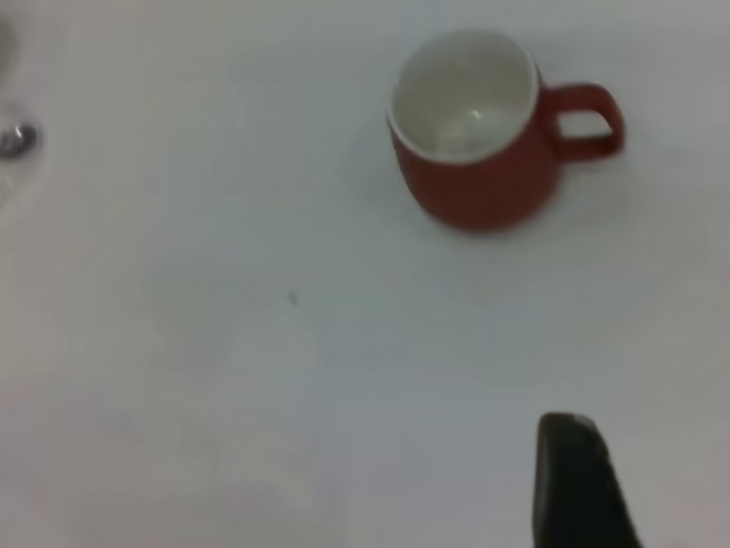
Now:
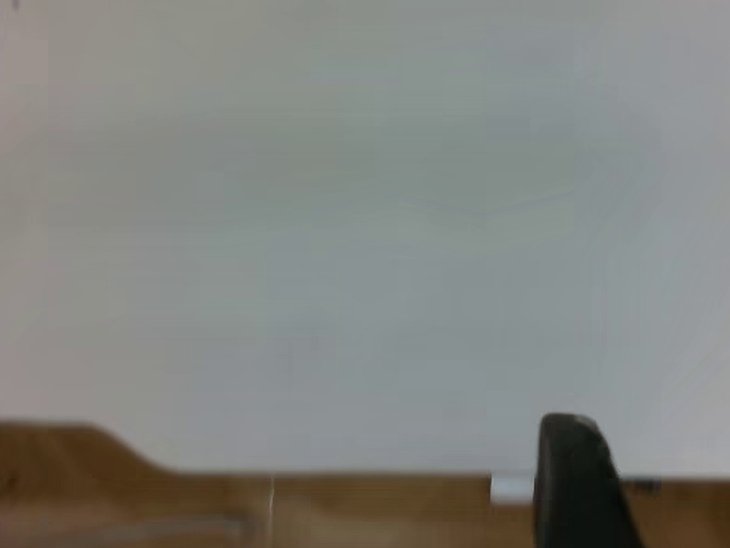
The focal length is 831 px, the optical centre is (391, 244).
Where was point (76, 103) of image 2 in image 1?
[347, 391]
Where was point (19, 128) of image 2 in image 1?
[291, 413]
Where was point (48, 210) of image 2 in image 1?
[312, 511]
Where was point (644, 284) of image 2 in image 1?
out of view
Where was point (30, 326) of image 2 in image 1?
out of view
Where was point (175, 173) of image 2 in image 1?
[443, 485]
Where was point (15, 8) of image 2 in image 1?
[297, 281]
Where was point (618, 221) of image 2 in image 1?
out of view
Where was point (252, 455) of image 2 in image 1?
out of view
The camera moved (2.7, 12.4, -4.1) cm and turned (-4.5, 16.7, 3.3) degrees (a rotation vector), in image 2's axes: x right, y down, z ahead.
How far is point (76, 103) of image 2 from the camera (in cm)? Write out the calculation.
Same point in image 1: (347, 391)
Lens distortion: small
Without the rotation = (347, 391) rotated by (4.5, -16.7, -3.3) degrees = (102, 340)
Disparity in y = 340 − 103 = 237 px
Pixels from centre = 340 − 244 = 96 px
Depth = (focal length × move down − pixels from centre × move ahead) / disparity = (831 × 12.4 − 96 × (-4.1)) / 237 = (10304.4 − (-393.6)) / 237 = 10698 / 237 = 45.1 cm
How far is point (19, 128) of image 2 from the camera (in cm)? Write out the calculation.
Same point in image 1: (291, 413)
Lens distortion: small
Without the rotation = (291, 413) rotated by (4.5, -16.7, -3.3) degrees = (41, 369)
Disparity in y = 369 − 128 = 241 px
Pixels from centre = 369 − 244 = 125 px
Depth = (focal length × move down − pixels from centre × move ahead) / disparity = (831 × 12.4 − 125 × (-4.1)) / 241 = (10304.4 − (-512.5)) / 241 = 10816.9 / 241 = 44.9 cm
